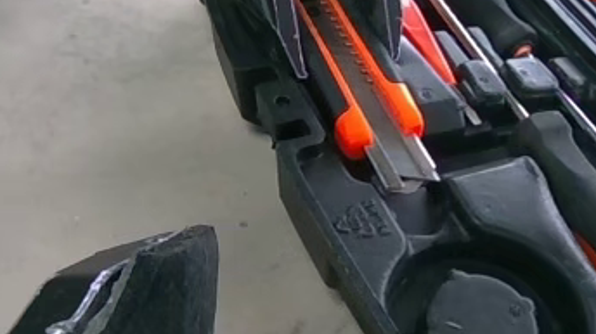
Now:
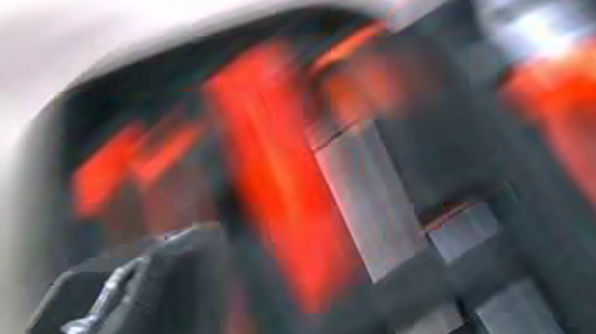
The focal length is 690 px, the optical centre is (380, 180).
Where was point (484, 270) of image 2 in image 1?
[565, 82]
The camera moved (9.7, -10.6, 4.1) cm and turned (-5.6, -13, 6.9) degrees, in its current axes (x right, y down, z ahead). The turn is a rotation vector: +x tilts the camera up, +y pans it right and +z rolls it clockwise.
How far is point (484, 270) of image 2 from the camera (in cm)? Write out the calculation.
In image 1: (565, 82)
Lens distortion: small
With the camera's turn undone = (565, 82) rotated by (5.6, 13, -6.9) degrees = (733, -35)
Disparity in y = -35 - 270 = -305 px
Pixels from centre = -35 - 180 = -215 px
Depth = (focal length × move down - pixels from centre × move ahead) / disparity = (690 × (-10.6) - (-215) × 4.1) / (-305) = (-7314 - (-881.5)) / (-305) = -6432.5 / (-305) = 21.1 cm
